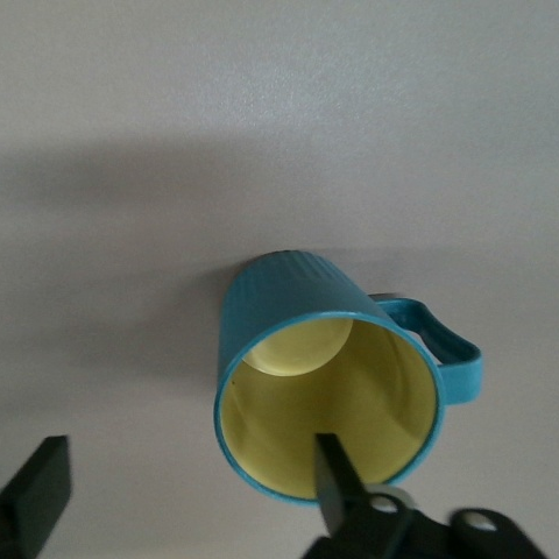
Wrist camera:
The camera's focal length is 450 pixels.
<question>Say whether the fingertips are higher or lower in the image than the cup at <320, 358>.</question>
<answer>Lower</answer>
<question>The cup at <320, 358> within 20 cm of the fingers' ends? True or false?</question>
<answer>True</answer>
